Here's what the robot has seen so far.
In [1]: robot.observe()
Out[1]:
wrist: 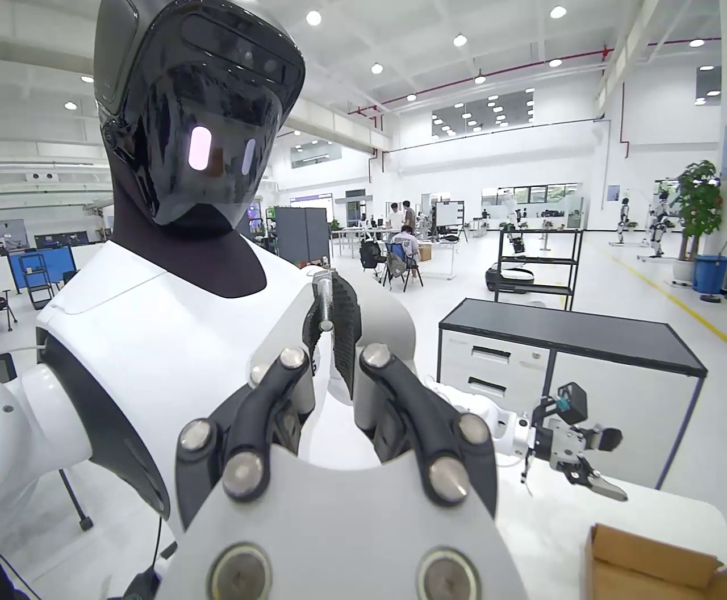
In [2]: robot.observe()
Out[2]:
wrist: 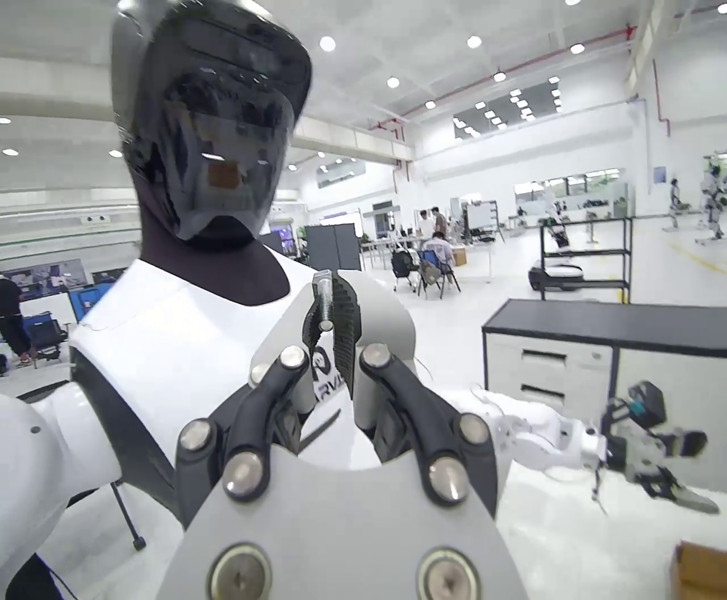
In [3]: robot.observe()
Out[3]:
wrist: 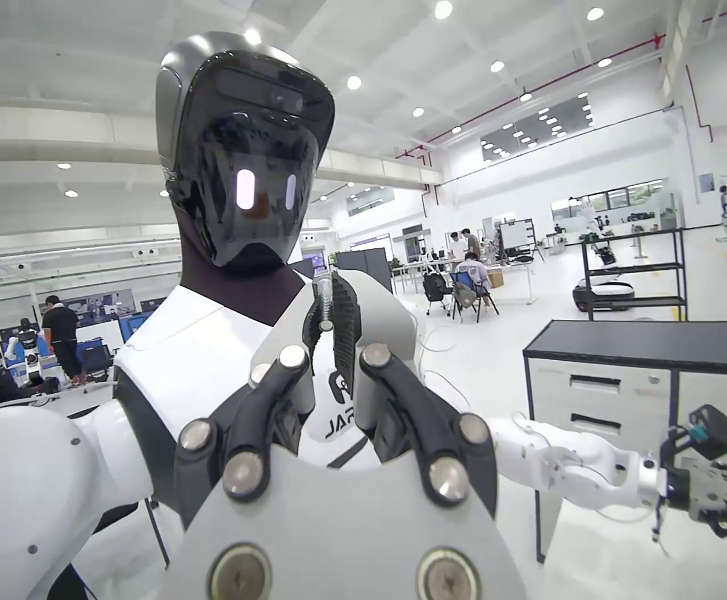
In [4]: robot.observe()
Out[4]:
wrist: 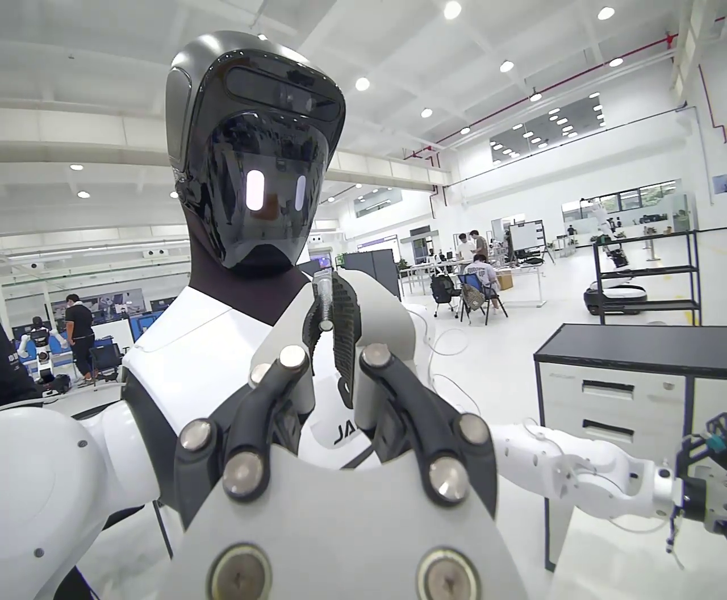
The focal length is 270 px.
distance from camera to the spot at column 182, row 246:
6.0 m.
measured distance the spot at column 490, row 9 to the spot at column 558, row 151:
3.4 m.
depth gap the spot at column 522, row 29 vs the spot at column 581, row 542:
3.3 m.
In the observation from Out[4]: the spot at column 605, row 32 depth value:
3.8 m.
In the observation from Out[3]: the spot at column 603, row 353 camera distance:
0.7 m.
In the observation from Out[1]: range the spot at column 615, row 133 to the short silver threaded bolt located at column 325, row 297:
7.9 m.
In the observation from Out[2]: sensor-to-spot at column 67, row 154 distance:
4.6 m.
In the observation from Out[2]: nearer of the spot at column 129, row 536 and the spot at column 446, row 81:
The spot at column 129, row 536.
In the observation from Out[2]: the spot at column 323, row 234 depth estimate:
4.3 m.
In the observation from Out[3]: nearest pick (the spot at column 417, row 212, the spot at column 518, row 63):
The spot at column 518, row 63.
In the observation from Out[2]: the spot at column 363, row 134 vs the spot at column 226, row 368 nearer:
The spot at column 226, row 368.
